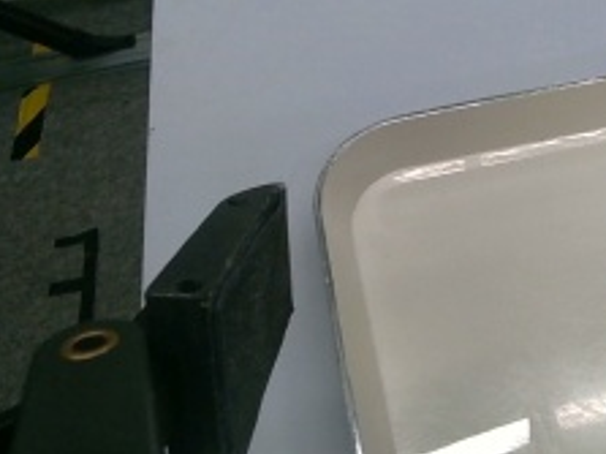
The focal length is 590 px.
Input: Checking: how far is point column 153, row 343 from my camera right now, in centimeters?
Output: ~7.3 centimeters.
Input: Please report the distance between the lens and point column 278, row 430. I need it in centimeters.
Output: ~15.8 centimeters.
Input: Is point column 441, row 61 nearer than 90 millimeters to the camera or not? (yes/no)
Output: No.
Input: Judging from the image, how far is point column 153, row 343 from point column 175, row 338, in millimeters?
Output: ~3 millimeters.
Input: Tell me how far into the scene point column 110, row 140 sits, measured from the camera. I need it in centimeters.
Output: ~109.2 centimeters.
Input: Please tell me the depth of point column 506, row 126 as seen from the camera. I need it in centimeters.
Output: ~18.5 centimeters.
